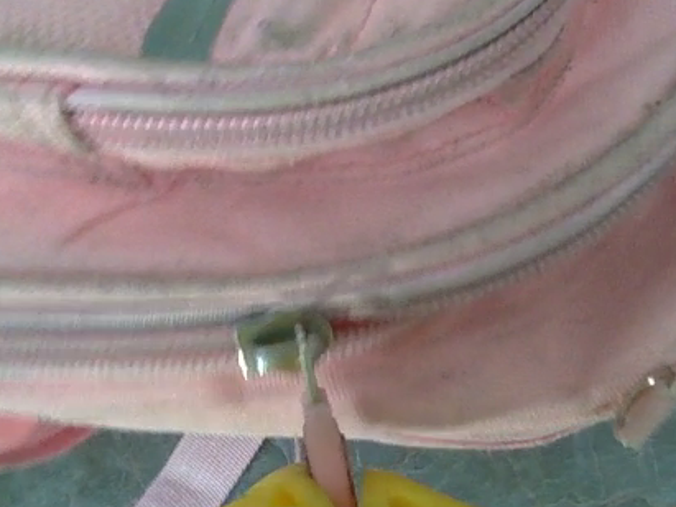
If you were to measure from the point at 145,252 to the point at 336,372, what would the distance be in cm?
3.3

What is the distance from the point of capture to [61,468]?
238 mm

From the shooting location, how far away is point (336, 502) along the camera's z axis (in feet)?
0.260

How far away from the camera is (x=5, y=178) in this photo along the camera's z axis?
10.1 cm

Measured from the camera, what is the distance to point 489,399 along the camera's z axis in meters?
0.099

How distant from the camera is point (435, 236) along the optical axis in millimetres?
93

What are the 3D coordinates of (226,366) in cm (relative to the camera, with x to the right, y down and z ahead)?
(-1.6, 1.6, 9.4)

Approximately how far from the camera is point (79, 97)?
9.1 centimetres

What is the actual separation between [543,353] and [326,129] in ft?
0.156

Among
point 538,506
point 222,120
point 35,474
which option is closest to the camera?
point 222,120

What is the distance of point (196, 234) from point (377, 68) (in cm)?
3.5

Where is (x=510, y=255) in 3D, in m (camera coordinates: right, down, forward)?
(0.025, 0.000, 0.093)

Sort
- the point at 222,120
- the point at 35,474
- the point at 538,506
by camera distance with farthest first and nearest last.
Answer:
the point at 35,474, the point at 538,506, the point at 222,120

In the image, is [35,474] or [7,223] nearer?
[7,223]

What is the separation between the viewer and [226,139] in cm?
9.2

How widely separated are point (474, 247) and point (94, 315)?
5.6cm

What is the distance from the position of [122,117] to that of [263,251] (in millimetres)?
27

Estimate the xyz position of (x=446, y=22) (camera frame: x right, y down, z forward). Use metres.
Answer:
(0.015, -0.032, 0.090)

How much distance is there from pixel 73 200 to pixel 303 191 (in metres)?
0.035

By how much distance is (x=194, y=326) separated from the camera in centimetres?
9.3

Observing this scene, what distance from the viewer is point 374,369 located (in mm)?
98

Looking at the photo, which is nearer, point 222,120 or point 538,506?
point 222,120
